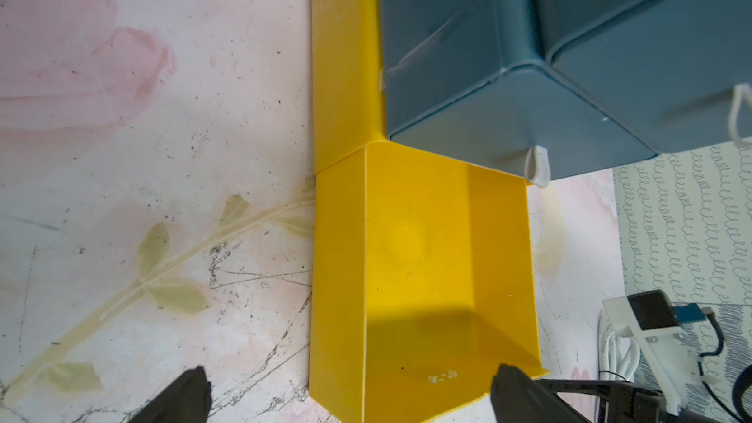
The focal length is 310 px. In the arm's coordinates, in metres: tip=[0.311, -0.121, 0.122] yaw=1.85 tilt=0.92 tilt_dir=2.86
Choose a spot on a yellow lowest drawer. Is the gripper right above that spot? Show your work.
Yellow lowest drawer: pixel (425, 295)
Spot straight below the gripper: (247, 348)
Gap right in the image: about 0.148 m
Gap up in the image: about 0.030 m
Image right, in the arm's axes = (cos(yaw), sin(yaw)) = (cos(1.85), sin(1.85)) = (-0.276, 0.961)
Image up, in the arm's axes = (-sin(yaw), cos(yaw)) = (-0.961, -0.276)
Move = gap right * image right + gap up * image up = 0.148 * (-0.276, 0.961) + 0.030 * (-0.961, -0.276) = (-0.070, 0.134) m
Target = tip + move = (0.311, -0.121) + (-0.070, 0.134) = (0.241, 0.013) m
Length of the move = sqrt((-0.070)^2 + 0.134^2) = 0.151 m
Lined up (within 0.02 m)? 0.151 >= 0.02, so no
